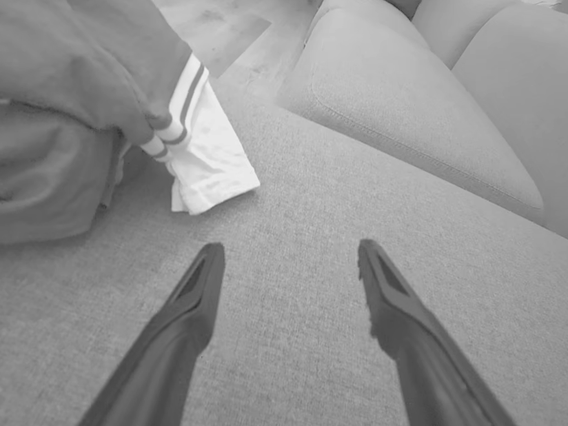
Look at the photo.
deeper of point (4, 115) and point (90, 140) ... Point (90, 140)
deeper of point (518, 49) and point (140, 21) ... Point (518, 49)
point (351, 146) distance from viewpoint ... 0.404 m
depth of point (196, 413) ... 0.147 m
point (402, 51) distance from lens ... 1.007 m
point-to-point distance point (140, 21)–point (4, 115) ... 0.102 m
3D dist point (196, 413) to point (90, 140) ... 0.133 m
